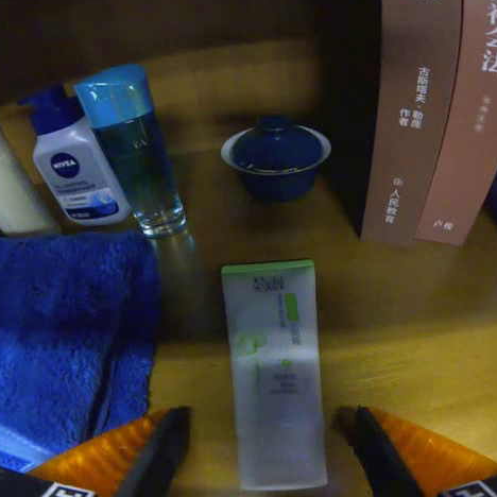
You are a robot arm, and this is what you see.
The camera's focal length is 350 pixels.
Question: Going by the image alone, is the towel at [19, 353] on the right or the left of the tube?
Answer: Left.

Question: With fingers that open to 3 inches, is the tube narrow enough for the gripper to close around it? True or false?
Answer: True.

